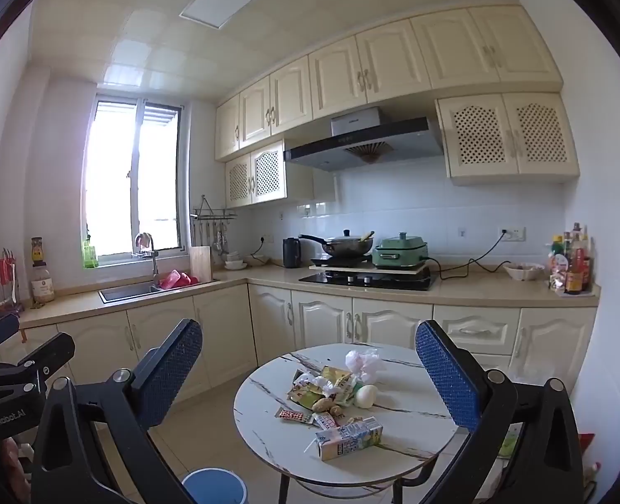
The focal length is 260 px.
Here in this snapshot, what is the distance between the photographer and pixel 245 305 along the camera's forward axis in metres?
1.776

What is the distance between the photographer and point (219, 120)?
2.139 m

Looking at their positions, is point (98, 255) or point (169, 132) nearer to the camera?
point (98, 255)

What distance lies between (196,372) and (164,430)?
0.479 metres

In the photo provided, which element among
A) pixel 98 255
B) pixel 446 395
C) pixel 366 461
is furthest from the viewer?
pixel 98 255

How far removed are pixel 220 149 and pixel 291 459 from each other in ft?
7.818

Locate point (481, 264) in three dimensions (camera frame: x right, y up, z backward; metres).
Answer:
(1.089, -0.084, -1.367)

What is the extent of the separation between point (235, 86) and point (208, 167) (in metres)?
0.803

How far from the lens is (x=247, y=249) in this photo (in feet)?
8.121

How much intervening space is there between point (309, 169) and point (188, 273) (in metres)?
1.312

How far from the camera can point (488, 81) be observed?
2.652 feet

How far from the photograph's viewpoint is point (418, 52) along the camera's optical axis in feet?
3.233

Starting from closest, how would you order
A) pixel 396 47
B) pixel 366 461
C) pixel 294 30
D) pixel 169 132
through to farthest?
pixel 366 461 < pixel 396 47 < pixel 294 30 < pixel 169 132

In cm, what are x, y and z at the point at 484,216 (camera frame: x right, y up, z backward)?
(109.9, 22.0, -133.1)

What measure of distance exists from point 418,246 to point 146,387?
4.364ft

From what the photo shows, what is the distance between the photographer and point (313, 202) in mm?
2104

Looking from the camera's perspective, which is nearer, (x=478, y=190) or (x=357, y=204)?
(x=478, y=190)

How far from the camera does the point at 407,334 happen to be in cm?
111.8

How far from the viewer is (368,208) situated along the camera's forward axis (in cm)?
182.1

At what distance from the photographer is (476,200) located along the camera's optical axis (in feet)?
4.435

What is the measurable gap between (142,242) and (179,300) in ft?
1.761

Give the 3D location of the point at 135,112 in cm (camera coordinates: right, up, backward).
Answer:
(-151.6, 120.6, -160.2)

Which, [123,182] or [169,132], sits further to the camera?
[169,132]
